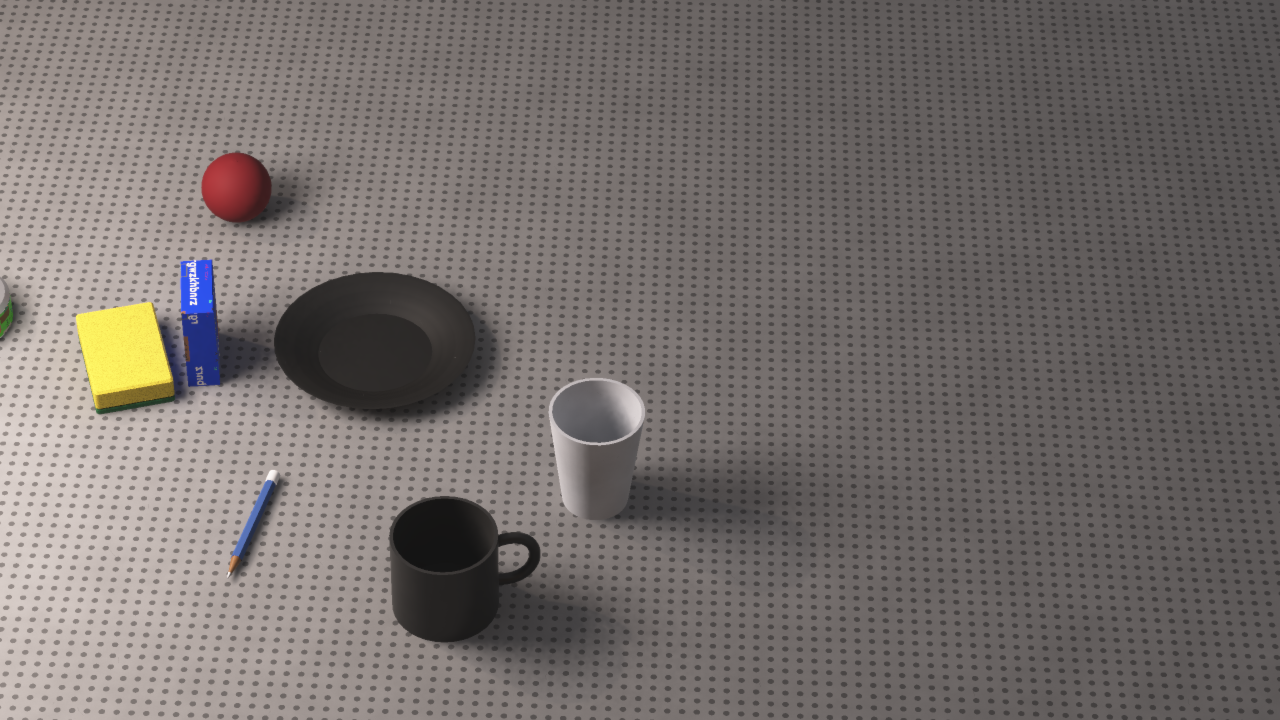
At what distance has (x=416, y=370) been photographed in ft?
9.680

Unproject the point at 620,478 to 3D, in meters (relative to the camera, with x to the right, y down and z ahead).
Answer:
(-0.017, 0.102, 2.790)

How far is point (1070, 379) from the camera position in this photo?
296.9cm

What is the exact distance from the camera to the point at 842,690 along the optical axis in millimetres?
2689

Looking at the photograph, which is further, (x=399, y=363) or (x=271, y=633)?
(x=399, y=363)

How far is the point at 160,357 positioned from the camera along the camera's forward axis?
2921 millimetres

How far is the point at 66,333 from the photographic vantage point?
298.1cm

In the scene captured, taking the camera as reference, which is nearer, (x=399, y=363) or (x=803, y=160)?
(x=399, y=363)

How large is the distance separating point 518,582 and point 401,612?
11.1 cm

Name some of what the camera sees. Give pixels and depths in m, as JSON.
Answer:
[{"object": "ball", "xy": [236, 187], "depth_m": 3.053}, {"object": "cup", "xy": [596, 444], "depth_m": 2.744}]

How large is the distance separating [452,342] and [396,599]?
13.14 inches

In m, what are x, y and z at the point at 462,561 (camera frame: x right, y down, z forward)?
(-0.152, 0.173, 2.774)

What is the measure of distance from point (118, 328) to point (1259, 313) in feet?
3.483

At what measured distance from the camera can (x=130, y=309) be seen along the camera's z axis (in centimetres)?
296.6

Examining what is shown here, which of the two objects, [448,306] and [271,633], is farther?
[448,306]

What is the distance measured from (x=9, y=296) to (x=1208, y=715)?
3.757 ft

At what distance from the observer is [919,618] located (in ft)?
9.020

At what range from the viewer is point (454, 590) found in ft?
8.774
